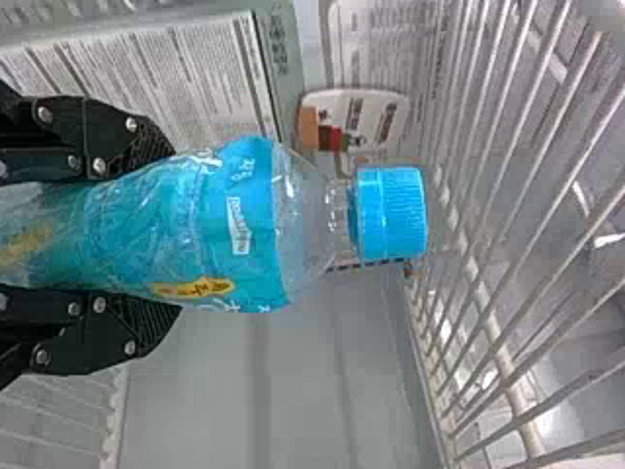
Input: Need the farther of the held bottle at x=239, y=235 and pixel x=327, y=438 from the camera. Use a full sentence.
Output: Of the two, the held bottle at x=239, y=235 and pixel x=327, y=438, the farther is pixel x=327, y=438.
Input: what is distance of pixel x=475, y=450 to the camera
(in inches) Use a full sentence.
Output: The scene depth at pixel x=475, y=450 is 10.5 inches.
